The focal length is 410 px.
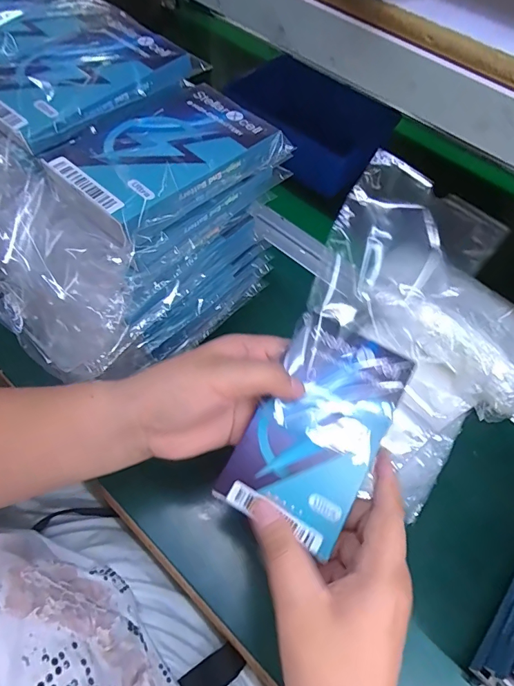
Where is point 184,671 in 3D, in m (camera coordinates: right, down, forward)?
(-0.054, 0.242, 0.304)

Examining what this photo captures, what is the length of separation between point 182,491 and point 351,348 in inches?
9.22

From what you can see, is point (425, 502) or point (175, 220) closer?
point (175, 220)

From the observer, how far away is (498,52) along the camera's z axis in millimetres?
259

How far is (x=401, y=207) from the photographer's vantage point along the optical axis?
27.6 centimetres

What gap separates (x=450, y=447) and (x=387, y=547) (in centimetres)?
18.6

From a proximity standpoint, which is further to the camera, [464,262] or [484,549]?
[484,549]

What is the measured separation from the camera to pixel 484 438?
374 mm

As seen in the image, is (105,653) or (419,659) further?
(419,659)

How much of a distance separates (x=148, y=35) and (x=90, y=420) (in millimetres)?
262

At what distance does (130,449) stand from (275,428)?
0.090m

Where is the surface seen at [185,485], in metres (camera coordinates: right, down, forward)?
(-0.070, 0.139, 0.402)

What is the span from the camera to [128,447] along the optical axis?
252mm

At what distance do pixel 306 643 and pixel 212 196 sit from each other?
0.253 m

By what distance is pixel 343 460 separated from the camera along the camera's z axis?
248mm

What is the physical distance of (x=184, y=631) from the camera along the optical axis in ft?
1.094

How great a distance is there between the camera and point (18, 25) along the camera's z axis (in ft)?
0.951

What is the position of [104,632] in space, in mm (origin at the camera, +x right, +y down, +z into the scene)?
(-89, 169, 240)

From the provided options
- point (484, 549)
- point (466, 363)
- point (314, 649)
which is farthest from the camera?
point (466, 363)

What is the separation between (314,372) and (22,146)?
0.228 m

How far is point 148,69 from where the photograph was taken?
277 millimetres

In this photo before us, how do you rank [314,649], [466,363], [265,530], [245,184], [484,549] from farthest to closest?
[466,363], [484,549], [245,184], [265,530], [314,649]

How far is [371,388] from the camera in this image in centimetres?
26.2
